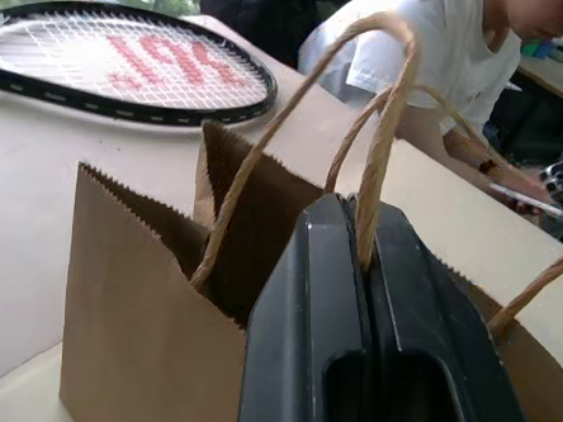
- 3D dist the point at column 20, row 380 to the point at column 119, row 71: 32.6 centimeters
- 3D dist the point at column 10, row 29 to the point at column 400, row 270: 50.6 centimeters
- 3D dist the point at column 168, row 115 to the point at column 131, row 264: 32.7 centimeters
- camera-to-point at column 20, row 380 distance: 25.2 centimeters
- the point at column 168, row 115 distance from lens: 45.8 centimeters
